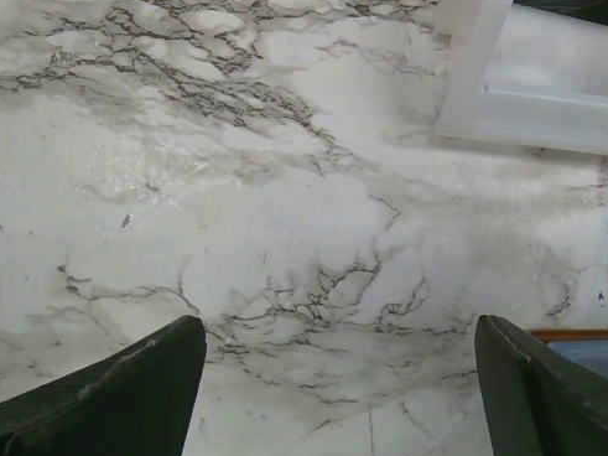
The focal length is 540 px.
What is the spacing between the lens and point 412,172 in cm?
26.1

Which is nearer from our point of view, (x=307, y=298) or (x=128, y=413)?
(x=128, y=413)

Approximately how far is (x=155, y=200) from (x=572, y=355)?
0.222 meters

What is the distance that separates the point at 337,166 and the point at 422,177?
42 millimetres

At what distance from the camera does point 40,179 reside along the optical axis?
0.841ft

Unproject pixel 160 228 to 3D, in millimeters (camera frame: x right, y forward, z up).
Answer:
(-65, 258, -1)

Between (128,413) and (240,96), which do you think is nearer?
(128,413)

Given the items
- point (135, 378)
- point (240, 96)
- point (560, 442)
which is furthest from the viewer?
point (240, 96)

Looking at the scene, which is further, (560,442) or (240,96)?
(240,96)

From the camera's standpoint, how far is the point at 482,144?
0.262 meters

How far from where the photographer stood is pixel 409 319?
26.2 cm

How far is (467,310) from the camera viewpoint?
0.863 ft

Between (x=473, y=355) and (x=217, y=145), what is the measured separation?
163mm

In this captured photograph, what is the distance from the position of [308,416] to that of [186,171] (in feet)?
0.432

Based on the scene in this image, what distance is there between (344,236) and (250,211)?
0.152 ft

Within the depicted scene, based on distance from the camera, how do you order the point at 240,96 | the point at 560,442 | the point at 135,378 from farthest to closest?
the point at 240,96
the point at 135,378
the point at 560,442

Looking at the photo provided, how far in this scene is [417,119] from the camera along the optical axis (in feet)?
0.856

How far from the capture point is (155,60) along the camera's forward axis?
0.257m

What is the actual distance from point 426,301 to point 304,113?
10.9 cm

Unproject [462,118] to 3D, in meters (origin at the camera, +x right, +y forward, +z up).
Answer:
(0.068, 0.227, 0.047)

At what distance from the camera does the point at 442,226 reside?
26.2 cm

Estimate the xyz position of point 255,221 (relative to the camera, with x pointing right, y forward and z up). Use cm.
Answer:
(-2.2, 25.9, 0.3)

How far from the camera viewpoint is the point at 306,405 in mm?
262
